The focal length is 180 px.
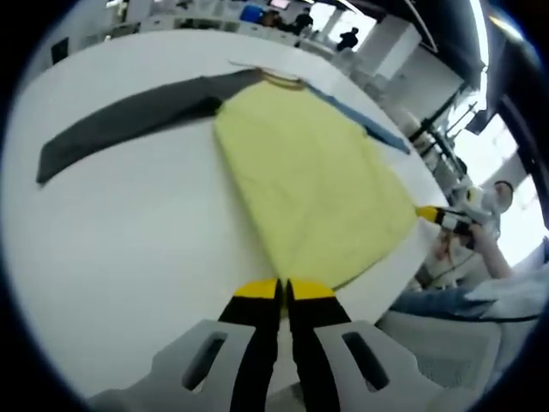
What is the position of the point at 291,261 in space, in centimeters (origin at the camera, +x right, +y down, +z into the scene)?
(0.8, 5.4, 15.5)

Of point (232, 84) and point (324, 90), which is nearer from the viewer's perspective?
point (232, 84)

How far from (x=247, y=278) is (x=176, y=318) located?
6.8cm

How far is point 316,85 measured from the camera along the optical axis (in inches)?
18.67

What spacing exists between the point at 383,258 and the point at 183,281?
23.6 cm

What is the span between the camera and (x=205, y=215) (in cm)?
15.1

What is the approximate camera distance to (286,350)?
0.374 feet

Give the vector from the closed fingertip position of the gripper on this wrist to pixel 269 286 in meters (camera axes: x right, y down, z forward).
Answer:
(-0.005, 0.001, -0.024)

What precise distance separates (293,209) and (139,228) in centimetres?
14.8

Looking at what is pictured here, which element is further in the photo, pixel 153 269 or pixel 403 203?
pixel 403 203

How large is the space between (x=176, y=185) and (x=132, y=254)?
76 millimetres

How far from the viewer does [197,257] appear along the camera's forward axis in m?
0.130

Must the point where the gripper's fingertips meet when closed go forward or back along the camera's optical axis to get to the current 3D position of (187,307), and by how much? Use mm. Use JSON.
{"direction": "back", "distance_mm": 18}

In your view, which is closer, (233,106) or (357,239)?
(357,239)

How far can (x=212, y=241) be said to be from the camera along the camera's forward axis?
0.142 metres

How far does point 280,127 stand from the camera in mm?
253

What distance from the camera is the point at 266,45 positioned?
0.605 m

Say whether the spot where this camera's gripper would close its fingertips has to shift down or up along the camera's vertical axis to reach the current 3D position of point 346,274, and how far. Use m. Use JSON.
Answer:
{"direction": "down", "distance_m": 0.027}

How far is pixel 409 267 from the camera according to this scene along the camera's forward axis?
22.6 cm

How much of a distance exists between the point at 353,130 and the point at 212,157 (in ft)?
1.079

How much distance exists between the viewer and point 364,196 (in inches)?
9.98

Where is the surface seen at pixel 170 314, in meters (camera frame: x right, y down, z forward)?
(-0.083, 0.084, 0.097)

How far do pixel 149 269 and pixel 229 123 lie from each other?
0.192 metres

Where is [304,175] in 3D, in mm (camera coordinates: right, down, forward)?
(27, -30, 218)

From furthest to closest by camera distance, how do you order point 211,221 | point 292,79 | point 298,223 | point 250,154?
point 292,79, point 250,154, point 298,223, point 211,221

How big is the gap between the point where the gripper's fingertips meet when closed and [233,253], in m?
0.043

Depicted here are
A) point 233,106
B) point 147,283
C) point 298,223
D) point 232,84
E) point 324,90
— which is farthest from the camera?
point 324,90
